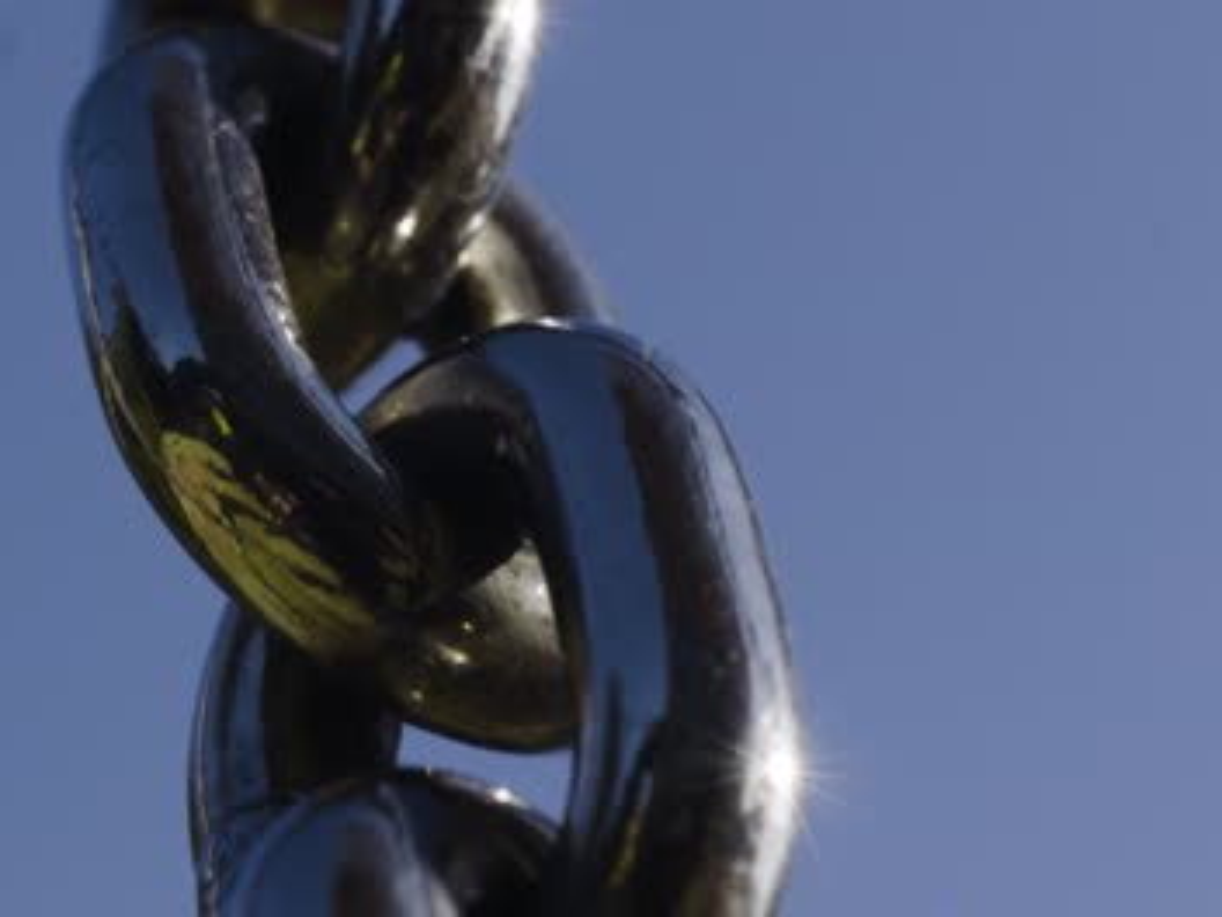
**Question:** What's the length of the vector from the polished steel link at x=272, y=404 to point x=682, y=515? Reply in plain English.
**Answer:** Point x=682, y=515 lies at a distance from the polished steel link at x=272, y=404 of about 0.027 meters.

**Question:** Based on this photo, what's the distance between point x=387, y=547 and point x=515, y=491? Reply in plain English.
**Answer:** Measured point to point, point x=387, y=547 and point x=515, y=491 are 0.008 meters apart.

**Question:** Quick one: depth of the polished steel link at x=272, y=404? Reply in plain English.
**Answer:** In this image, the depth of the polished steel link at x=272, y=404 is roughly 0.286 meters.

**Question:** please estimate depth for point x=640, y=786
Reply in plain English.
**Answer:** Point x=640, y=786 appears at a camera distance of 0.263 meters.

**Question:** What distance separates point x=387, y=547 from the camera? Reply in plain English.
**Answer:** In camera coordinates, point x=387, y=547 has a depth of 0.289 meters.

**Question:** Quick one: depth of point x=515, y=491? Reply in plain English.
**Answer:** From the lens, point x=515, y=491 is about 0.289 meters away.

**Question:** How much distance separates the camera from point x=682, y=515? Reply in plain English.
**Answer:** Point x=682, y=515 lies at roughly 0.273 meters from the camera.

